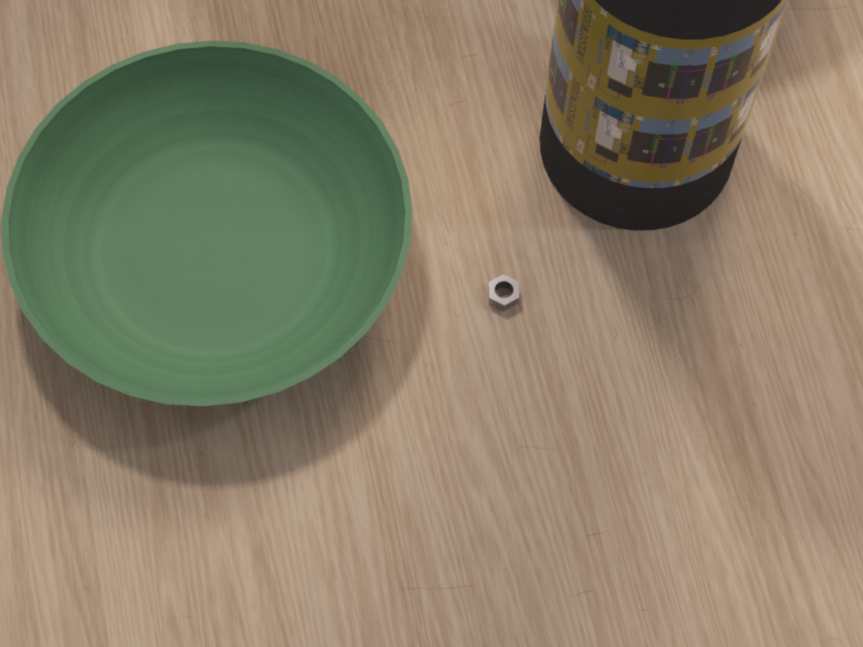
<question>Depth estimate for the nut at (503, 284), please. Use mm.</question>
<answer>811 mm</answer>
<question>What is the depth value of the bowl at (206, 223) in mm?</question>
<answer>820 mm</answer>
<question>how far away is pixel (568, 318) from the camera in this shot
Use mm.</question>
<answer>809 mm</answer>
<question>How far does the camera sit from pixel (618, 82) in mm?</question>
<answer>723 mm</answer>
<question>Along the viewing direction, how far away is pixel (135, 376) in mm?</question>
<answer>771 mm</answer>
<question>Estimate how far from the lens pixel (626, 184) is. Use mm.</question>
<answer>790 mm</answer>
<question>Can you tell how far pixel (613, 310) is from the camera in mm?</question>
<answer>811 mm</answer>
